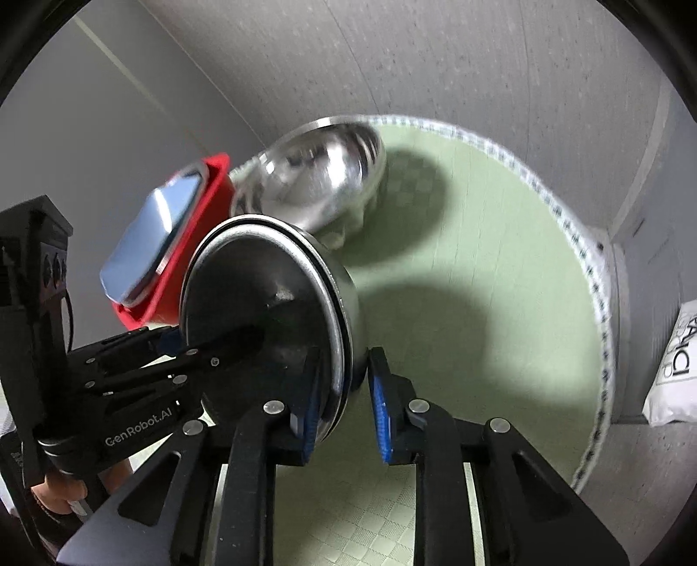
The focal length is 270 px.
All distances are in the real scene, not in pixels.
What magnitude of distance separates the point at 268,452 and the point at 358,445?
11.4cm

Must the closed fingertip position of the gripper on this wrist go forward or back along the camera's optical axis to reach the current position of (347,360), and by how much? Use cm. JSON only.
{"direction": "back", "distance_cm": 2.7}

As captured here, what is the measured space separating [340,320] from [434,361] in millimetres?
90

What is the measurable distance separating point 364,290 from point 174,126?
1.220 meters

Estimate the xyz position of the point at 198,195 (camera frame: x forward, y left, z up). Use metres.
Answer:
(0.236, 0.149, 0.096)

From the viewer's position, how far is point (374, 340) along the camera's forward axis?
183 millimetres

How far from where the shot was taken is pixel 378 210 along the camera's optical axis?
0.746 feet

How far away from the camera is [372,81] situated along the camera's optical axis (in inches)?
30.96

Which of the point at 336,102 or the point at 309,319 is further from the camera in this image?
the point at 336,102

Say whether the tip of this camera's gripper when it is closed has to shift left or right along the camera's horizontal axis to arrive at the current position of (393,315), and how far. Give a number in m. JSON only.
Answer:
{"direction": "right", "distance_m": 0.032}

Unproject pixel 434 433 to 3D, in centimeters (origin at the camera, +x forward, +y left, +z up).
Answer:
(6.4, -2.5, -4.0)

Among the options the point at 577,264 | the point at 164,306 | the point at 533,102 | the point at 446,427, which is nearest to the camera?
the point at 446,427

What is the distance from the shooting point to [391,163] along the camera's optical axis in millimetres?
247

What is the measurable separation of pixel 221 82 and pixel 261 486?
146.5 cm

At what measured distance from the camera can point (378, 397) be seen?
88 millimetres

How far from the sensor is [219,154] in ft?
3.581

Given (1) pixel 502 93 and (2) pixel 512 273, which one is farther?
(1) pixel 502 93

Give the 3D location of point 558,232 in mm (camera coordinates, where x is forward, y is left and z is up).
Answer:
(153, -160, 43)

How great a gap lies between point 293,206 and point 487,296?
0.588ft

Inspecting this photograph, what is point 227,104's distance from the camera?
3.375 feet

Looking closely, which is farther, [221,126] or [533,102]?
[221,126]

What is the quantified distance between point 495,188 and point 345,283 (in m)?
0.168

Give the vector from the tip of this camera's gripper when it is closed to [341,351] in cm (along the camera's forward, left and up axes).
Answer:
(-2.7, 0.3, 1.3)

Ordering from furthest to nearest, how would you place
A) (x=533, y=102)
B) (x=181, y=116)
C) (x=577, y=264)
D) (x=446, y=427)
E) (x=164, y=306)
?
(x=181, y=116) → (x=533, y=102) → (x=164, y=306) → (x=577, y=264) → (x=446, y=427)

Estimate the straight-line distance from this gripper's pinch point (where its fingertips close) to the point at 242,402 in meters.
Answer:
0.068

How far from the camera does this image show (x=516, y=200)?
17.7cm

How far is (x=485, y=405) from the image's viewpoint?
0.450ft
